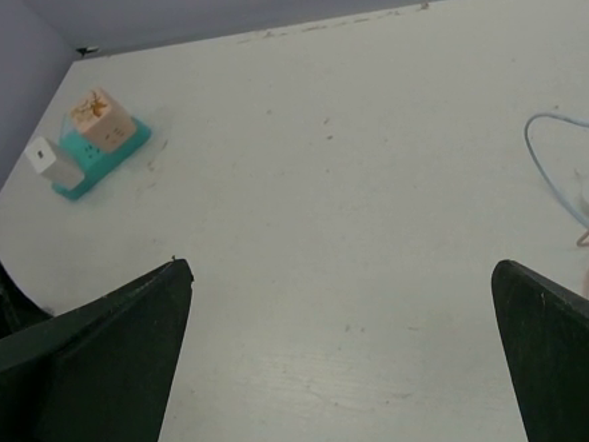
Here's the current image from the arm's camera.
- What is the Euclidean distance between the surface at 337,317 and the surface at 460,87?
- 28.3 centimetres
- Estimate the depth separation of the surface at 14,258 relative to the surface at 346,199.
- 20.9 centimetres behind.
- the surface at 68,306 further from lens than the surface at 337,317
- yep
- distance camera the surface at 460,87
- Around 56.0 centimetres.
- What is the direct line distance between the surface at 14,258 and the surface at 339,239?
- Around 49.2 centimetres, point to point.
